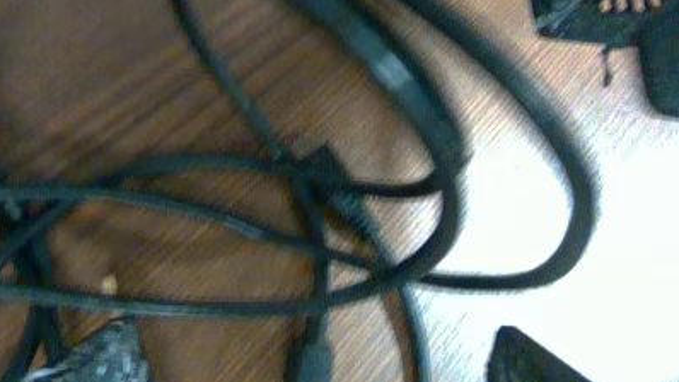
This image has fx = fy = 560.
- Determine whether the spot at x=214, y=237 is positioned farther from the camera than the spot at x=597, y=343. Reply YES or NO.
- NO
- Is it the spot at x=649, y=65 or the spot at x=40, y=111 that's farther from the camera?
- the spot at x=40, y=111
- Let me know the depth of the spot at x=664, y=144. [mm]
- 274mm
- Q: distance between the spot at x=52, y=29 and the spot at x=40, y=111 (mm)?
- 31mm
